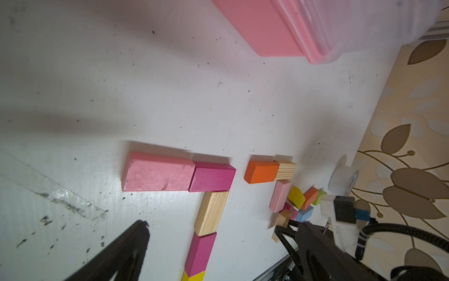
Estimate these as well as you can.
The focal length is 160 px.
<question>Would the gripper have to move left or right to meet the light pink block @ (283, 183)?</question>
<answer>Right.</answer>
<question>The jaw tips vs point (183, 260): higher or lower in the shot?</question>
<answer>Higher.</answer>
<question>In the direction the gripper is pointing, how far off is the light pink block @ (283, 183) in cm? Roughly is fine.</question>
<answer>Approx. 17 centimeters.</answer>
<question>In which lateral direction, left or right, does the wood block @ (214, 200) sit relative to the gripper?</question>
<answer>Left.</answer>
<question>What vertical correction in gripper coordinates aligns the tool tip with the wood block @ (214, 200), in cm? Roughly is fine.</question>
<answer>Down 6 centimeters.</answer>
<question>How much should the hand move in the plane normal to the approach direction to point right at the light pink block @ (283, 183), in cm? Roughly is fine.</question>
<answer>Right 11 centimeters, down 11 centimeters.</answer>
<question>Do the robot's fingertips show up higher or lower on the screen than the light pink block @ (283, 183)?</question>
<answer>Lower.</answer>
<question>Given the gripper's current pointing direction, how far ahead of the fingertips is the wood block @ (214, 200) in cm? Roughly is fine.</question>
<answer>Approx. 8 centimeters.</answer>
